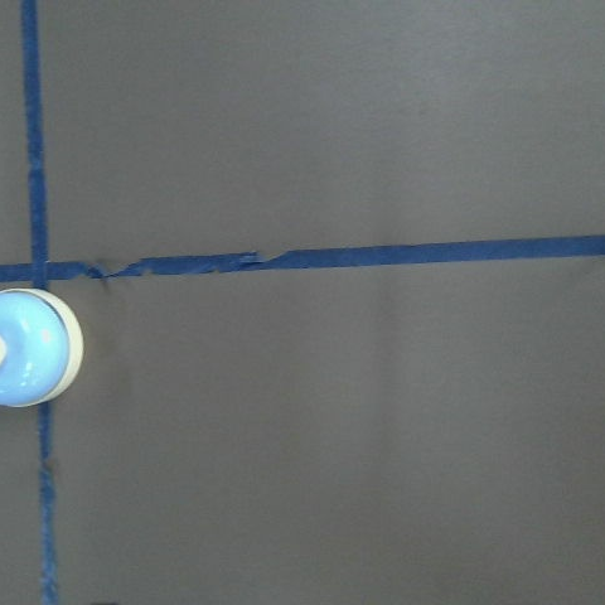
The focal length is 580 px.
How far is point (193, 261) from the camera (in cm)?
31.7
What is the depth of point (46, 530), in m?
0.33
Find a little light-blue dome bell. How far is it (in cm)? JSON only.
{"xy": [17, 347], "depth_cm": 29.3}
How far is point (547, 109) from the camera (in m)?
0.29
